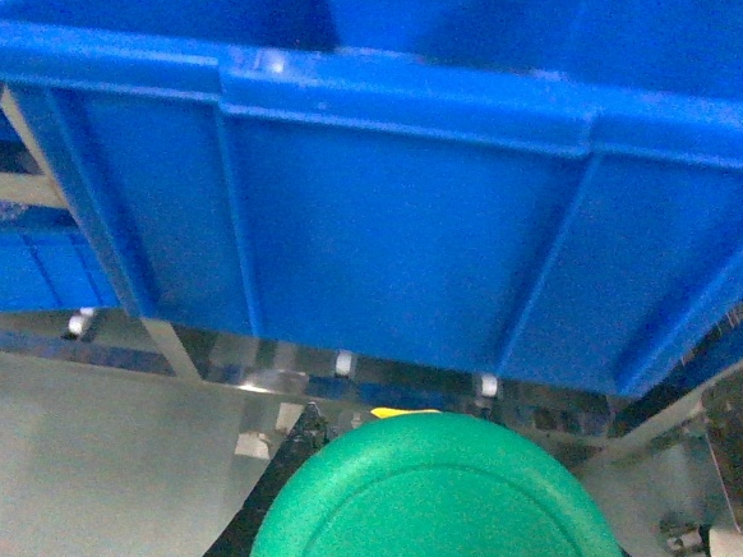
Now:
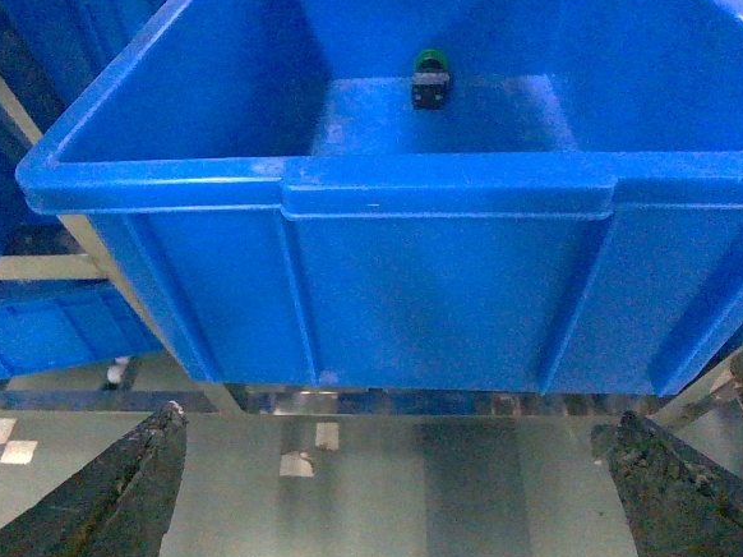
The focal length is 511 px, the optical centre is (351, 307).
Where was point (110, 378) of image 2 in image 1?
[71, 328]
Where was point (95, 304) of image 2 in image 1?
[63, 247]
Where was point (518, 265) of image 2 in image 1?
[481, 209]
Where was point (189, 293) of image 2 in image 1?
[122, 202]
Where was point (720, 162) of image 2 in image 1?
[716, 108]
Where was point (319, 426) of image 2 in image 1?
[283, 407]
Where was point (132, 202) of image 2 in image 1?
[54, 71]
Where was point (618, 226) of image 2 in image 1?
[594, 173]
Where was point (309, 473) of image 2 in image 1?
[264, 454]
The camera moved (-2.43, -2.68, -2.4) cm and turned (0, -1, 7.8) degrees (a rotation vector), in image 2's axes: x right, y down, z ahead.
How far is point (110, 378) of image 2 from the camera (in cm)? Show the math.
Same point in image 1: (71, 328)
Lens distortion: small
Corrected for the turn = (71, 328) rotated by (0, 1, -7.8) degrees = (88, 365)
Shift in x = 88 − 110 = -22 px
Pixels from centre = 88 − 351 = -263 px
Depth = (focal length × move right − pixels from centre × move ahead) ÷ shift = (511 × (-2.43) − (-263) × (-2.4)) ÷ (-22) = (-1241.73 − 631.2) ÷ (-22) = -1872.93 ÷ (-22) = 85.1 cm
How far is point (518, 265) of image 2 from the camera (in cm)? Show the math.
Same point in image 1: (481, 209)
Lens distortion: small
Corrected for the turn = (481, 209) rotated by (0, 1, -7.8) degrees = (476, 191)
Shift in y = 191 − 265 = -74 px
Pixels from centre = 191 − 307 = -116 px
Depth = (focal length × move down − pixels from centre × move ahead) ÷ shift = (511 × (-2.68) − (-116) × (-2.4)) ÷ (-74) = (-1369.48 − 278.4) ÷ (-74) = -1647.88 ÷ (-74) = 22.3 cm
